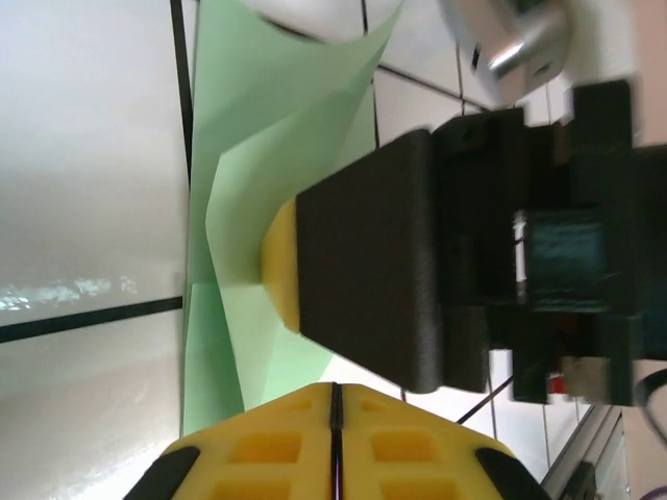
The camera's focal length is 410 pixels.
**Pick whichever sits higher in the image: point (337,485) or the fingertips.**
The fingertips.

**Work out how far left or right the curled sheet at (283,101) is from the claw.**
21 millimeters to the left.

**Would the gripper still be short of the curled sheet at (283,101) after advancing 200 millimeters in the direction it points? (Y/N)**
N.

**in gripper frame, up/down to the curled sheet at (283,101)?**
54 millimeters up.

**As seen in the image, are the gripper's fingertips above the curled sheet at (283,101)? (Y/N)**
N.

